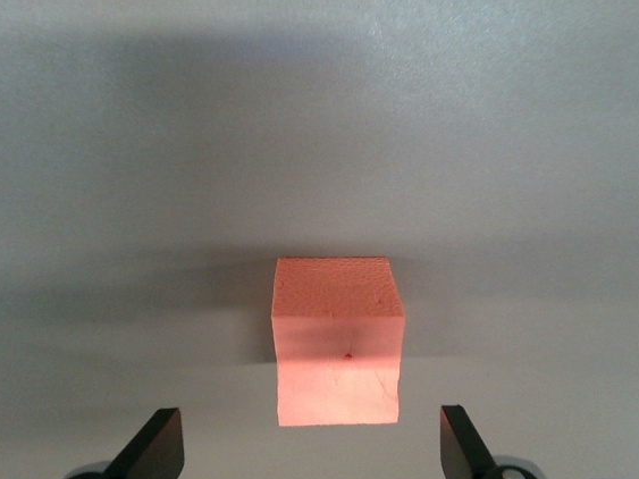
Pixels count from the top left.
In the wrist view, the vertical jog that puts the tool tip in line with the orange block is 0.030 metres up.
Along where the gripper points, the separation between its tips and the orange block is 0.027 metres.
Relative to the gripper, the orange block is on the right.
